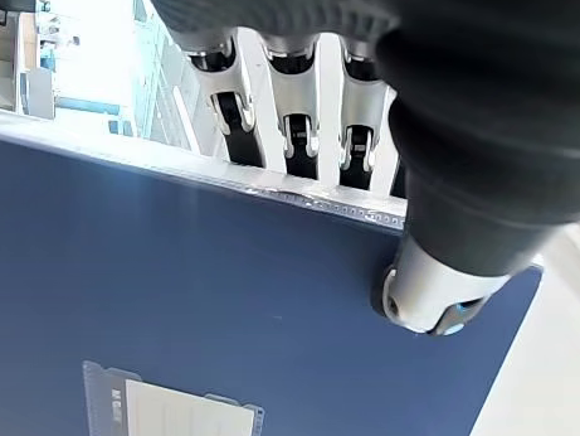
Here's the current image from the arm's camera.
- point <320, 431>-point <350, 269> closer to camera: point <350, 269>
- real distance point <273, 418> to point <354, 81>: 0.142 meters
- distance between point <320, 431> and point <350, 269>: 0.082 meters
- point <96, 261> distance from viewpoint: 0.153 meters
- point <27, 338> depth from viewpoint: 0.175 meters
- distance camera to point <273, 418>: 0.167 meters
